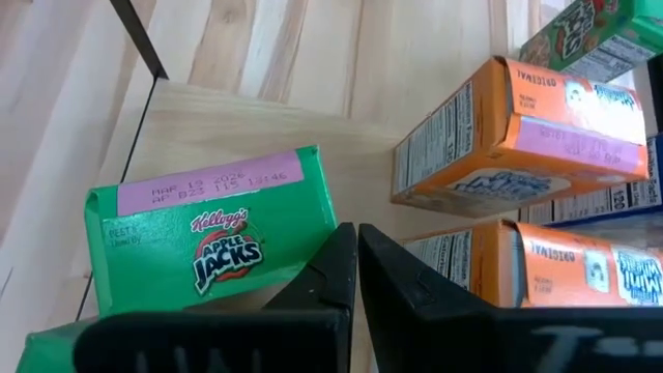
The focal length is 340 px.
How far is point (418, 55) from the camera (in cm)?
33.5
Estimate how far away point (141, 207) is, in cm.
9.7
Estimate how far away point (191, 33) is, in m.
0.296
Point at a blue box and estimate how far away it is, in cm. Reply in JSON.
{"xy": [615, 213], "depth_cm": 18.3}
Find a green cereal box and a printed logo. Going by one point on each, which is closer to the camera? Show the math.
Green cereal box: pixel (205, 233), depth ≈ 10.0 cm
Printed logo: pixel (638, 265), depth ≈ 12.3 cm
Depths: 10.0 < 12.3
Answer: green cereal box
